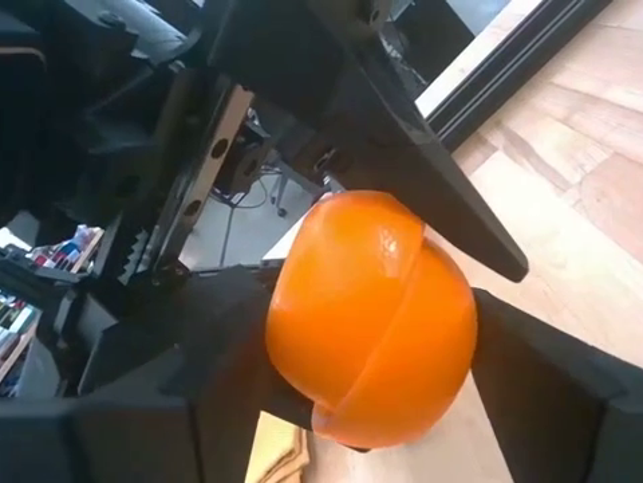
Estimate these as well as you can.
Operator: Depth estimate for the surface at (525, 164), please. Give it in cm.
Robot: 35.9cm.
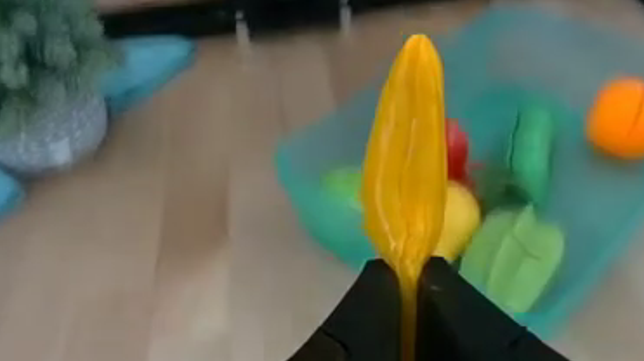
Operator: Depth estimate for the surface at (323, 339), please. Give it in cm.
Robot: 7.1cm.
